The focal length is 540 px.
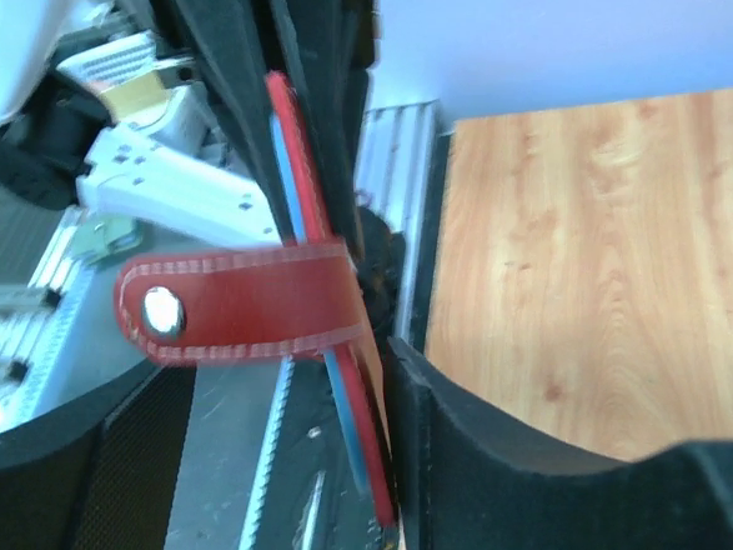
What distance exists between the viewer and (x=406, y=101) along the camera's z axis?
0.71 m

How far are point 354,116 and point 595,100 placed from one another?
0.57 m

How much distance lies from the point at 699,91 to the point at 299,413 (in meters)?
0.55

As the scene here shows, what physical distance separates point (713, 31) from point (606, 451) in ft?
1.42

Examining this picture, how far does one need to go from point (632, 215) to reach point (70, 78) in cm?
52.3

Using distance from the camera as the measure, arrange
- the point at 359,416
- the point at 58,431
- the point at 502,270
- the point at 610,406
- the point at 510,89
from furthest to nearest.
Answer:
1. the point at 510,89
2. the point at 502,270
3. the point at 610,406
4. the point at 359,416
5. the point at 58,431

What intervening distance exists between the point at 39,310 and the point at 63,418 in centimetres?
74.8

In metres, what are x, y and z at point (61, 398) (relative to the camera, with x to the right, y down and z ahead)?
(-0.380, 0.154, 0.630)

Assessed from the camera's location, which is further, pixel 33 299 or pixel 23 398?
pixel 33 299

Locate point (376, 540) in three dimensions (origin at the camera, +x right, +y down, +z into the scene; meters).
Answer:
(0.008, 0.226, 0.456)

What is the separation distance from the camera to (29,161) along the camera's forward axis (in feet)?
1.23

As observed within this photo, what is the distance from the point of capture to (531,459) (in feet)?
0.23

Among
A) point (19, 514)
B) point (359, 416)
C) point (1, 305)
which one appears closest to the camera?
point (19, 514)

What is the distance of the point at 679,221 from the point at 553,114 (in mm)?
196

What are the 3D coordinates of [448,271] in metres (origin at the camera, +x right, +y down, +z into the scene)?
(0.084, -0.003, 0.575)

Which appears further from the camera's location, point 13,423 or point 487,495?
point 13,423

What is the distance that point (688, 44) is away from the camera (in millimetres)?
587

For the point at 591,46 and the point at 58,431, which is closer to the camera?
the point at 58,431

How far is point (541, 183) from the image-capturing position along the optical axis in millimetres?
603

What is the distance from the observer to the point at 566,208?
0.58 meters

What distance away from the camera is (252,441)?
0.53 m

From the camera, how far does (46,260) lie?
777mm

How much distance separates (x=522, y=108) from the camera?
68.6 cm
